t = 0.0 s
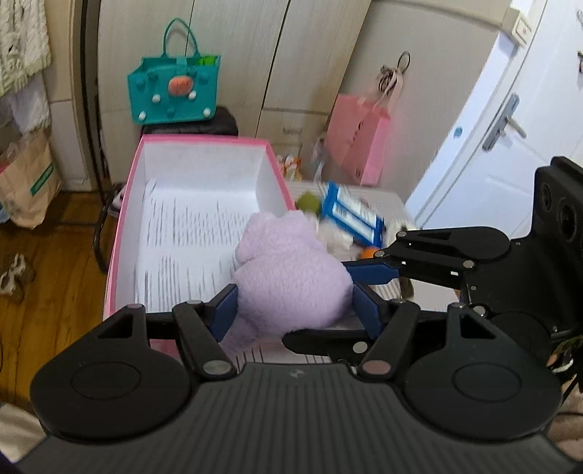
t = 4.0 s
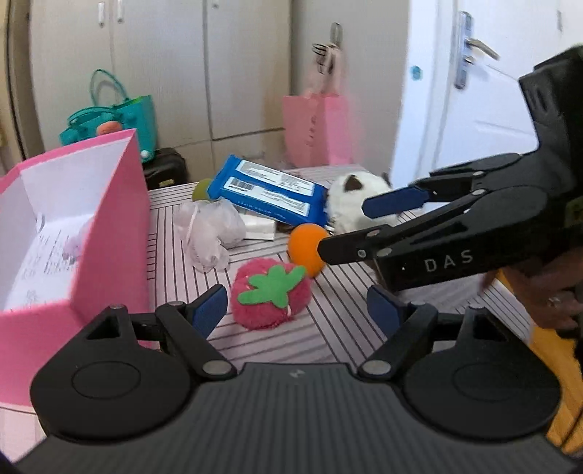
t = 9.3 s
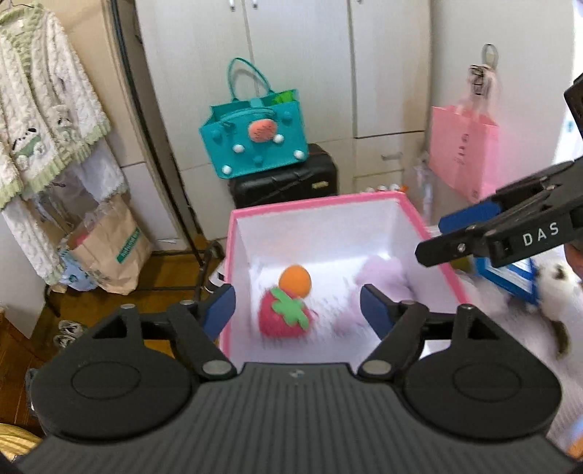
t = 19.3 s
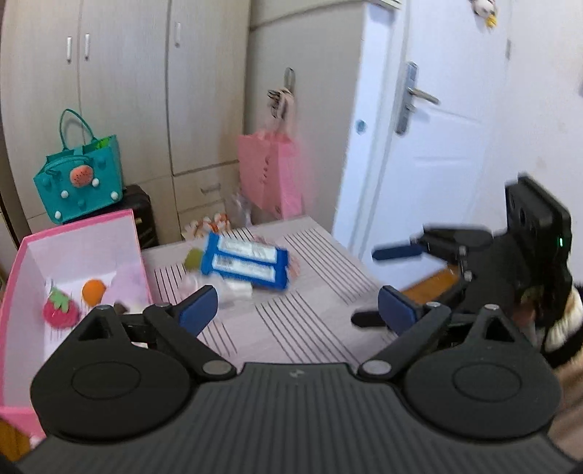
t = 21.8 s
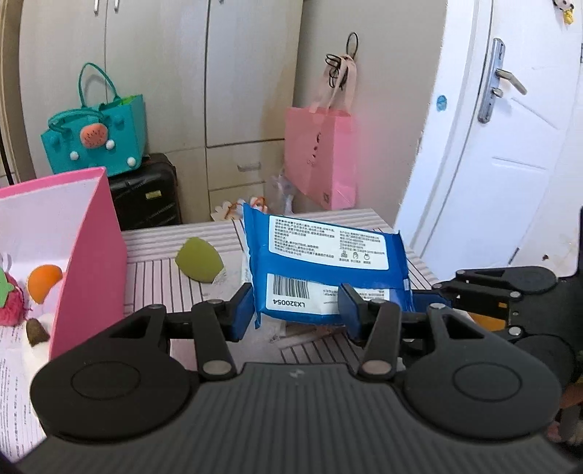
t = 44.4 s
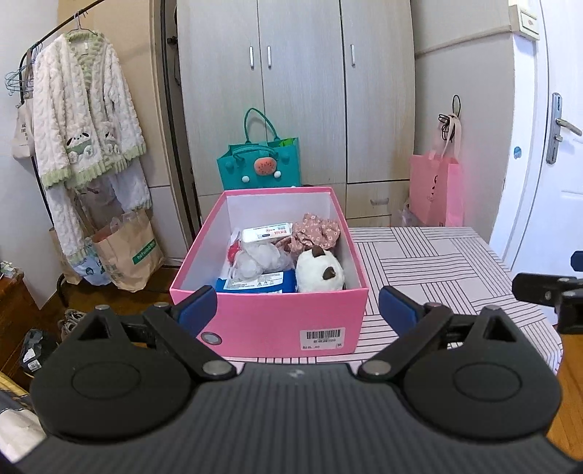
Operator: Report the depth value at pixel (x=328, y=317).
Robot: Around 26.6 cm.
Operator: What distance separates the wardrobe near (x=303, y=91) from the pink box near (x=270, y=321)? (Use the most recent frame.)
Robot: Around 102.4 cm.
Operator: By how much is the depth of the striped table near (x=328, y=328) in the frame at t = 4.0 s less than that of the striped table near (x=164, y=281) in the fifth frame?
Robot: 5.3 cm.
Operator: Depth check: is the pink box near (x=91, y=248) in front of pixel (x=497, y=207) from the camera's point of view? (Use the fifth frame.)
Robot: Yes.
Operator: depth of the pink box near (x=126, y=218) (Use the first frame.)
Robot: Around 26.9 cm.
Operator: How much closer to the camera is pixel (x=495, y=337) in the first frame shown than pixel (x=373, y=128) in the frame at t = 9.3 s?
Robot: 95.4 cm.
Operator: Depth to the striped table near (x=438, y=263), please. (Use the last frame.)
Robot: Around 45.6 cm.
